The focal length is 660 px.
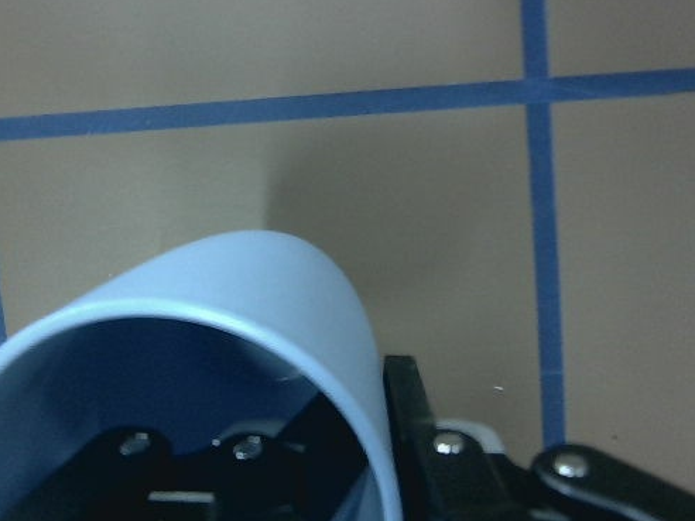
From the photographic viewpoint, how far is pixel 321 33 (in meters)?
0.262

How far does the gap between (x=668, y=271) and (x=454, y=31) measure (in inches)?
5.12

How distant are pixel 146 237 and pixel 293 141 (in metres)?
0.075

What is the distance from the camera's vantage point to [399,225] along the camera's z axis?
27.3cm

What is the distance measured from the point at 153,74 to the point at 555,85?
163mm

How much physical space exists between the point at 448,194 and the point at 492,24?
2.71 inches

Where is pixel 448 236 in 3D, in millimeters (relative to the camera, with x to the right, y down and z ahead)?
(41, -10, 273)

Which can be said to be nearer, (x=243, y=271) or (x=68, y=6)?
(x=243, y=271)

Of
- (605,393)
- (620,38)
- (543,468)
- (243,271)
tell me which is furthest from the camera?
(605,393)

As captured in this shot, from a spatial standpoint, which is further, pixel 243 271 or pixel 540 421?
pixel 540 421

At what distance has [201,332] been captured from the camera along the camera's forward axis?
217 mm

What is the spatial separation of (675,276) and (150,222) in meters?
0.217

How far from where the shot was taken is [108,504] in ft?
0.322

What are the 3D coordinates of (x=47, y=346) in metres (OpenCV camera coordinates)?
(-0.064, 0.018, 0.140)

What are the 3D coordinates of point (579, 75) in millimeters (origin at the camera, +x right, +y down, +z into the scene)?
(92, -73, 261)

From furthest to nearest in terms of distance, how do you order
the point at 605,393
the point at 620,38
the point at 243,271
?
the point at 605,393 → the point at 620,38 → the point at 243,271

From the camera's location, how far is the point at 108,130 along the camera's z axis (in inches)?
10.67

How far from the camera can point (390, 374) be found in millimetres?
154

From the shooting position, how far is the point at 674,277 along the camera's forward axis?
273mm

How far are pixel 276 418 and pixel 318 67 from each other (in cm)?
17.5

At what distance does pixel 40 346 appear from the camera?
13.3 centimetres

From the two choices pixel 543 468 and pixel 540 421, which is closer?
pixel 543 468

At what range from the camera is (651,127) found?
0.263 metres
